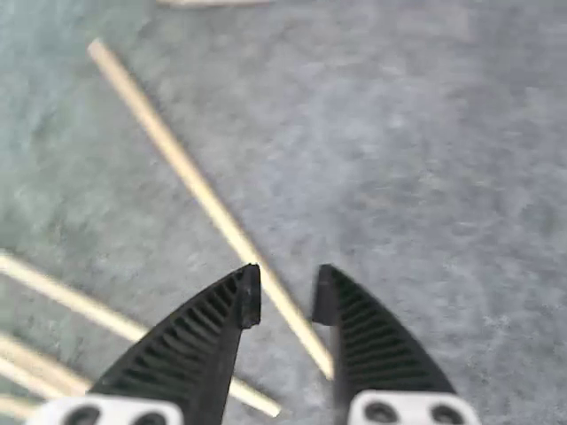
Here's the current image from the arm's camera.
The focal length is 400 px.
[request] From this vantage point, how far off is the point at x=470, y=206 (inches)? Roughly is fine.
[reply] 7in
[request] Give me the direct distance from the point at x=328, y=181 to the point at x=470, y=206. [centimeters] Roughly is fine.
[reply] 6cm
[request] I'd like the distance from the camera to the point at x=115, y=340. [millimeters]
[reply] 182mm
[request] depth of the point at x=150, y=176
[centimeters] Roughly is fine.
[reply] 18cm
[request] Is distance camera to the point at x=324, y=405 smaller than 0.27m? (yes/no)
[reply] Yes
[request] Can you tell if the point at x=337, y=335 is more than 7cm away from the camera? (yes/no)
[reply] Yes
